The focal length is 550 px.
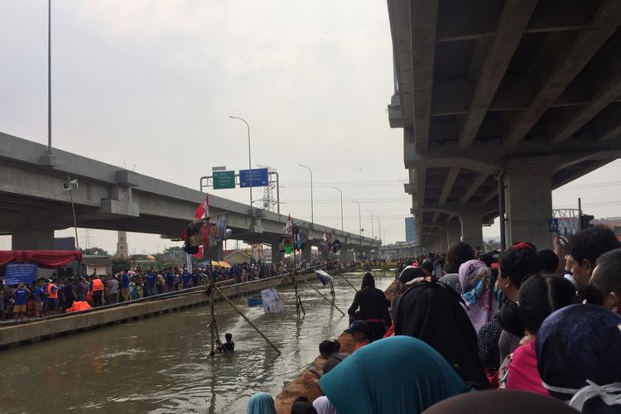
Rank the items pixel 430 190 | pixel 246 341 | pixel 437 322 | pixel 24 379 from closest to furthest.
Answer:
pixel 437 322 → pixel 24 379 → pixel 246 341 → pixel 430 190

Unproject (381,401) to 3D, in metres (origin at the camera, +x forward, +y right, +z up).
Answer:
(2.23, 0.29, -0.79)

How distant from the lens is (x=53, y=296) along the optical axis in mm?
22734

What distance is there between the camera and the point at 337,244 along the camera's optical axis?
54.4 metres

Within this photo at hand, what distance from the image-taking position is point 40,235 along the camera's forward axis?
3228 centimetres

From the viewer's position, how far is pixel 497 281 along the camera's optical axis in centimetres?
475

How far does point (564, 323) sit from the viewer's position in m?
2.18

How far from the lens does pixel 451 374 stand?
7.59 ft

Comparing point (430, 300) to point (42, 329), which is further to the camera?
point (42, 329)

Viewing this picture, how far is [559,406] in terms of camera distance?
1221 mm

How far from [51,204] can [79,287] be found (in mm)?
7468

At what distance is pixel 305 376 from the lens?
870cm

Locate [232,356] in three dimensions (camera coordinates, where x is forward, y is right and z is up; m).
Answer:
(15.49, -2.21, -4.23)

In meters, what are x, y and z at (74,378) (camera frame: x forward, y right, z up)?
(13.59, -5.85, -4.26)

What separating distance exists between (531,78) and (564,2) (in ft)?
15.2

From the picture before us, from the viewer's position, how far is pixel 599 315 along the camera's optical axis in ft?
6.90

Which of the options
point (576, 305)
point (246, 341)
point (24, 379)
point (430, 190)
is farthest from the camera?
point (430, 190)

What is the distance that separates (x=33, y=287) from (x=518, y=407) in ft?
80.8

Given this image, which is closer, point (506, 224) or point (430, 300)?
point (430, 300)

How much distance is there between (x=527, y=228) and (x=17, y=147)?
20.9 metres

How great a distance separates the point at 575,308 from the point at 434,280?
5.92 ft

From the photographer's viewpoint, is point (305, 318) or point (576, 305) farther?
point (305, 318)

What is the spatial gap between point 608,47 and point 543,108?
2.24 meters
